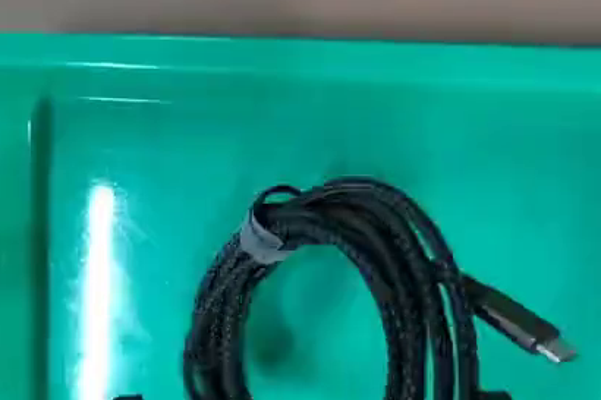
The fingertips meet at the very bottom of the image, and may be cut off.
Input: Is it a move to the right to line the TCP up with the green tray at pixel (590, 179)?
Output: yes
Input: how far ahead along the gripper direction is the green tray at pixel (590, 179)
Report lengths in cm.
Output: 7.3 cm
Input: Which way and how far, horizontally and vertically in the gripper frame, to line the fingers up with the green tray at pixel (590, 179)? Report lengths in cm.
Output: right 10.3 cm and up 5.5 cm
